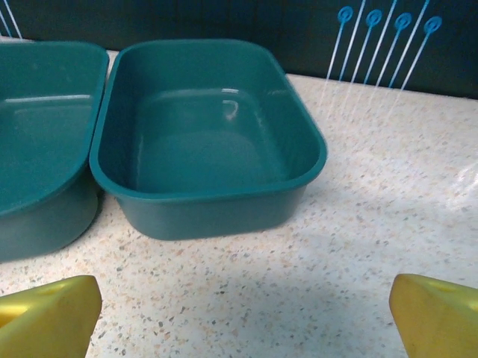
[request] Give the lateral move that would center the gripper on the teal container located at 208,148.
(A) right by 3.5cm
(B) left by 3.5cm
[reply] B
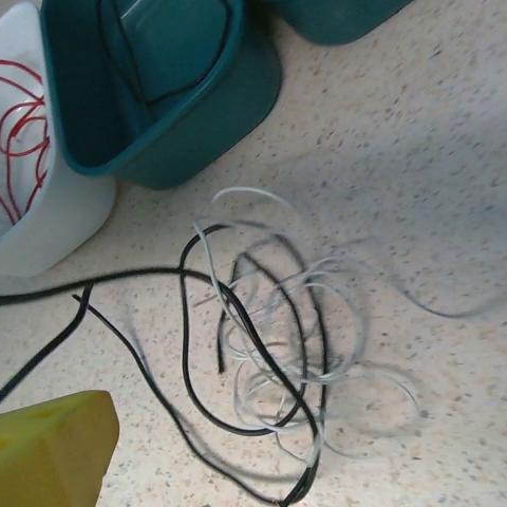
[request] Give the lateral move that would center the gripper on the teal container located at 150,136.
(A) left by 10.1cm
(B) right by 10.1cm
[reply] A
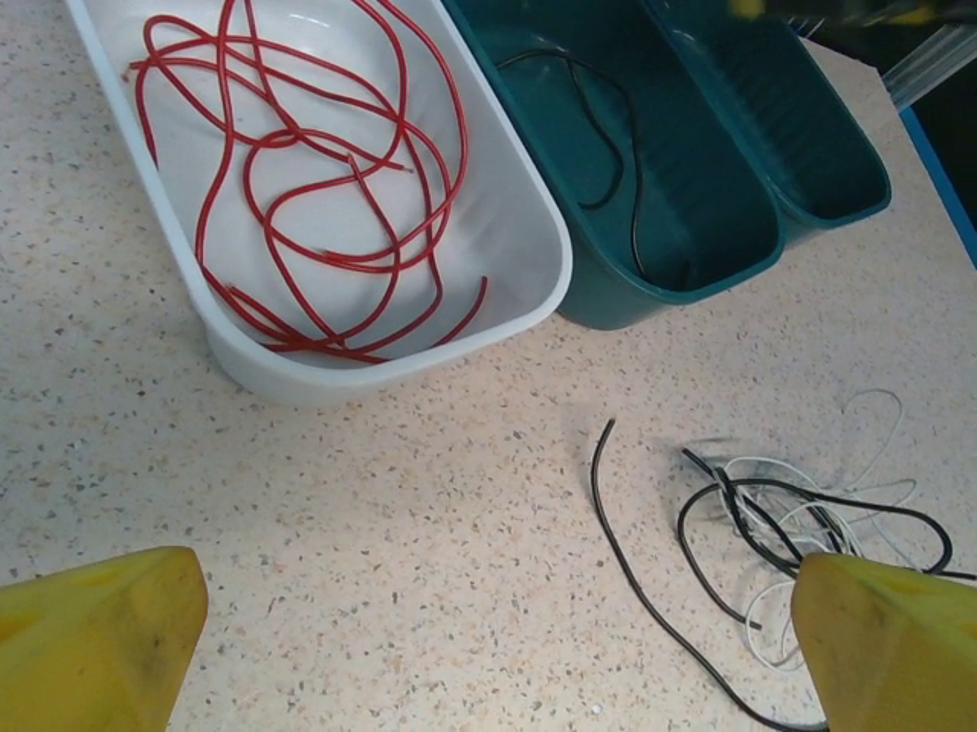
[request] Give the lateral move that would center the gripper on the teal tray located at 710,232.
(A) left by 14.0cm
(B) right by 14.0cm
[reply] B
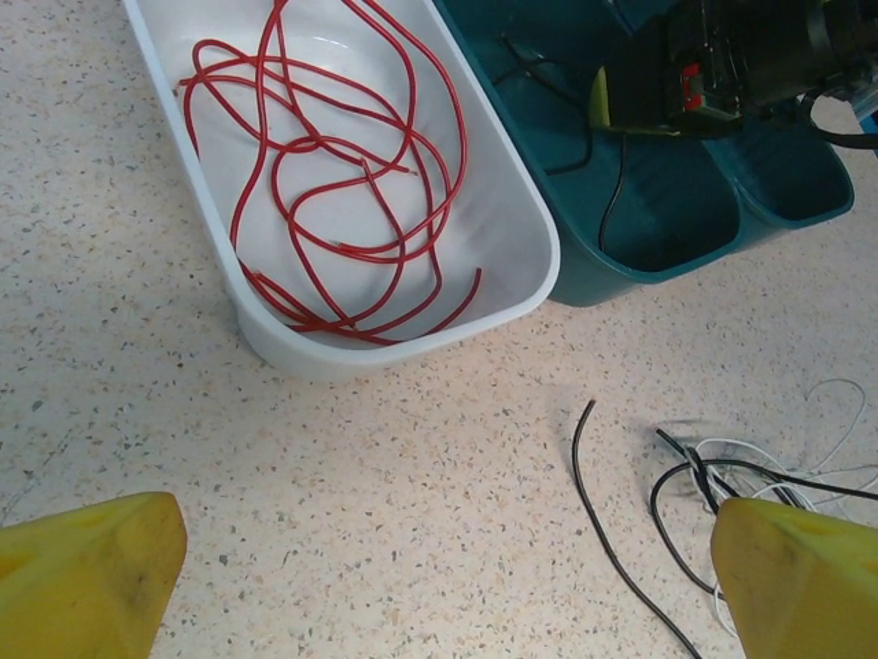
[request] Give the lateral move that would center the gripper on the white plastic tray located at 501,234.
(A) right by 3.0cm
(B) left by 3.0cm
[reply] A
